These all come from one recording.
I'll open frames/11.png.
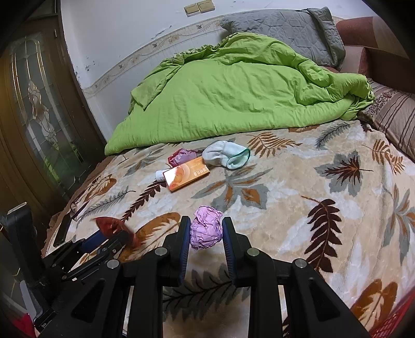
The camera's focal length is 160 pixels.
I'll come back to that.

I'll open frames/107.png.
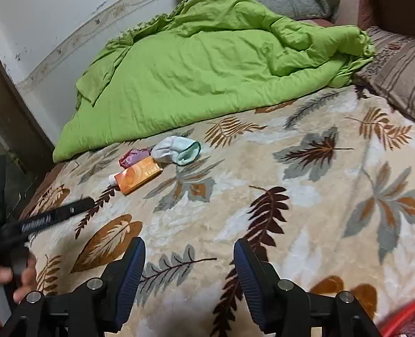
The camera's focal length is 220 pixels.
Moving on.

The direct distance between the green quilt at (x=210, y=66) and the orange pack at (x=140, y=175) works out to 43.1 cm.
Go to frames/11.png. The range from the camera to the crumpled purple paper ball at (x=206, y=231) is 11.6 cm.
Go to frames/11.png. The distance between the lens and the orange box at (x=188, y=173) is 36.0 cm.
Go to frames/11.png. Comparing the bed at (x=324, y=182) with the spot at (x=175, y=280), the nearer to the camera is the spot at (x=175, y=280).
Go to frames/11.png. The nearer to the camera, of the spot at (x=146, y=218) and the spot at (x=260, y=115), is the spot at (x=146, y=218).
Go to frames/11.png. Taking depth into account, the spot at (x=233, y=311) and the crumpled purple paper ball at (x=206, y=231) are 11.7 cm apart.
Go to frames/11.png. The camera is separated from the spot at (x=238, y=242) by 9.0 cm.
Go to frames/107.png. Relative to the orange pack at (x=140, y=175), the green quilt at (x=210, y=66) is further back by 19.8 cm.
